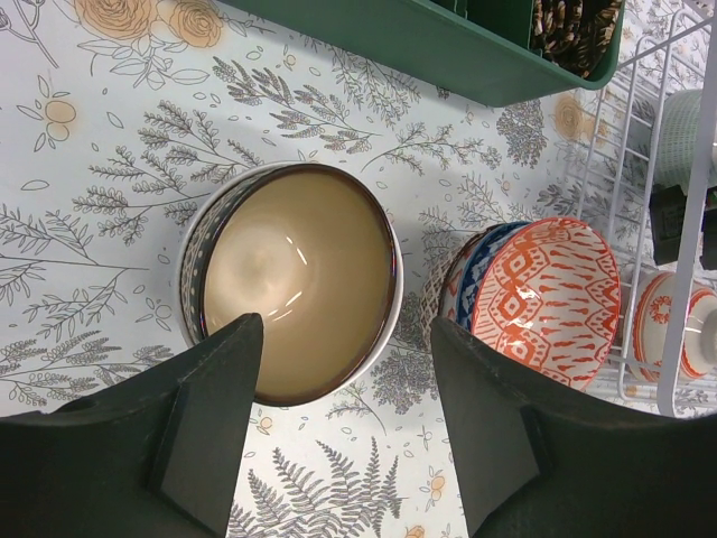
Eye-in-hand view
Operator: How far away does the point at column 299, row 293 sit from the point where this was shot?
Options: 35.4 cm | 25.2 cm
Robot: 25.2 cm
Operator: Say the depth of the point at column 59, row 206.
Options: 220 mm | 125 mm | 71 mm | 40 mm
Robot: 220 mm
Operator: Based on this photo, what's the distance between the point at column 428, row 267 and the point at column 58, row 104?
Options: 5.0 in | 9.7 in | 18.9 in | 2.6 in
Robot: 9.7 in
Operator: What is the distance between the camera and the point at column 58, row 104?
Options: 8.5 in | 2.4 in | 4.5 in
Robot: 8.5 in
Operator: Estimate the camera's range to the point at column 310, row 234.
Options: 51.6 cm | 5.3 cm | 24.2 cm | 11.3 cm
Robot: 24.2 cm
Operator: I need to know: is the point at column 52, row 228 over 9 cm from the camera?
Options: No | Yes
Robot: Yes
